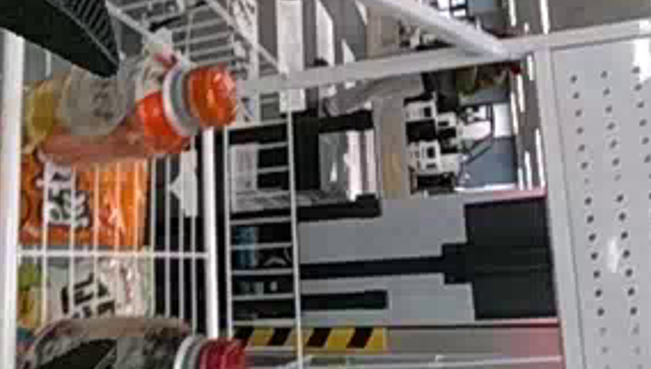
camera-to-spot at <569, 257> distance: 1.4 feet
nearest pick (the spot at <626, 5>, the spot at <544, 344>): the spot at <544, 344>
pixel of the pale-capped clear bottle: not in view
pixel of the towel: can't see any towel
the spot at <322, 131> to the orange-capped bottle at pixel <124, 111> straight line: 4.8 feet
